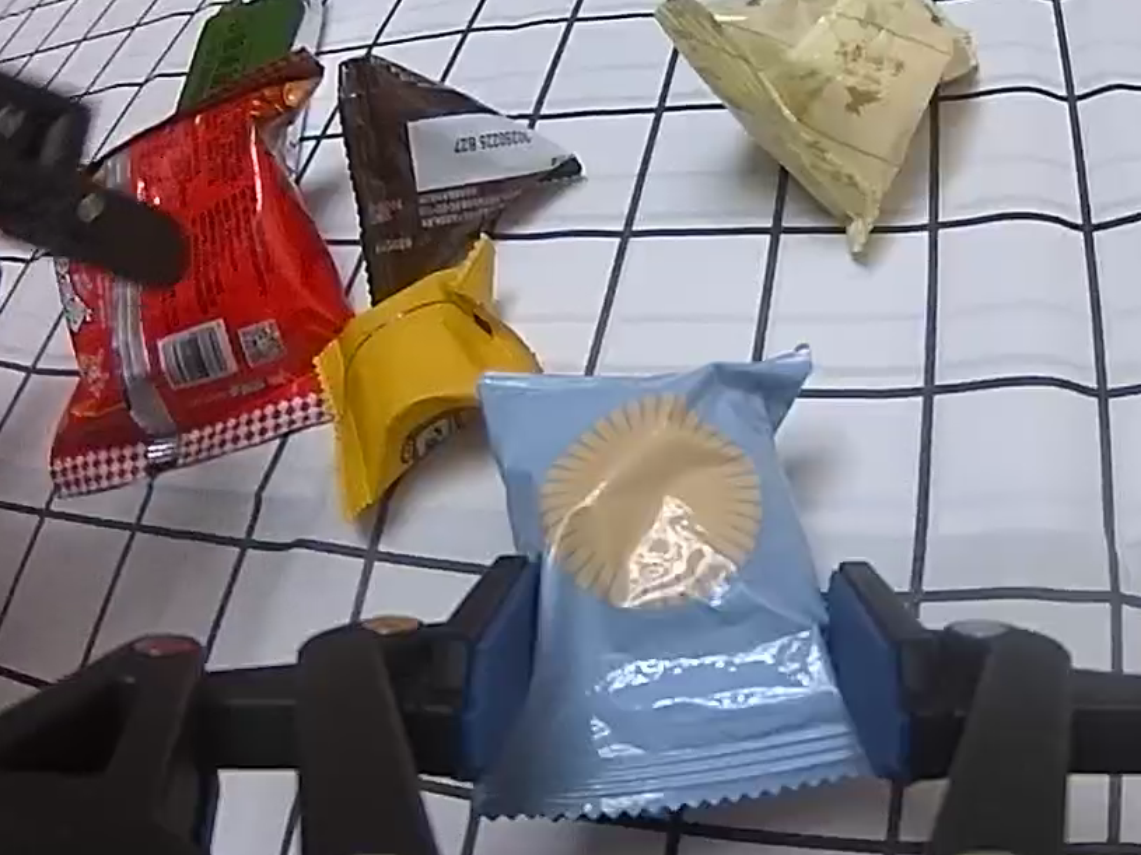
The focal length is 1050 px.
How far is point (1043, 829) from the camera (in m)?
0.062
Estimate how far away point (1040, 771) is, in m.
0.070
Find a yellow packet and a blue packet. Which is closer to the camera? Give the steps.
Yellow packet: pixel (401, 375), depth ≈ 22.1 cm
Blue packet: pixel (681, 679), depth ≈ 13.7 cm
Depths: 13.7 < 22.1
Answer: blue packet
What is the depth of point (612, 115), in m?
0.295
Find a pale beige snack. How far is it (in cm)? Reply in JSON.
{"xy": [829, 66], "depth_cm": 22.5}
